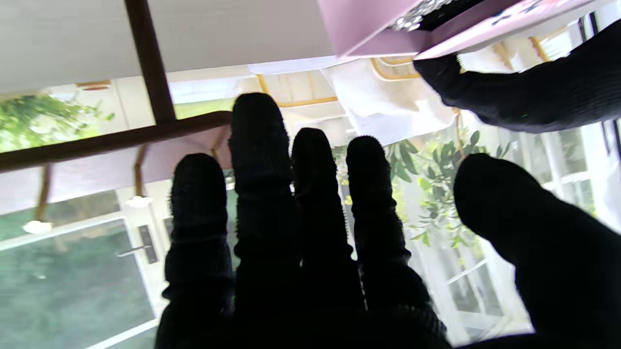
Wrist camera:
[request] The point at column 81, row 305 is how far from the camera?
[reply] 421mm
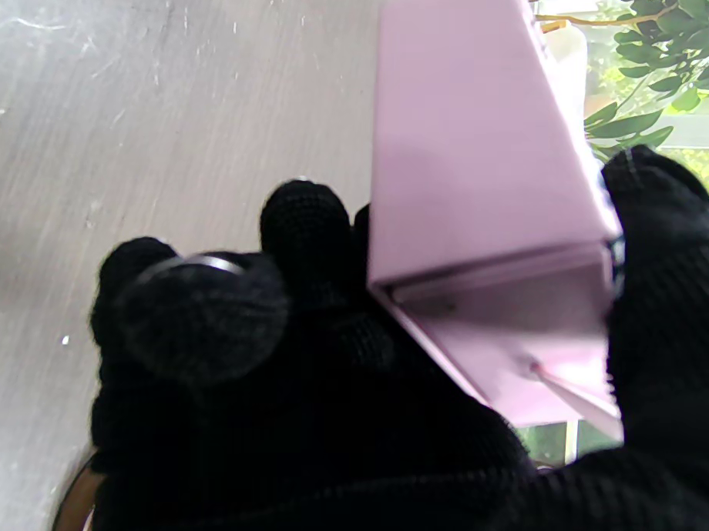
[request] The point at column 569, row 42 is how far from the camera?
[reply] 641mm
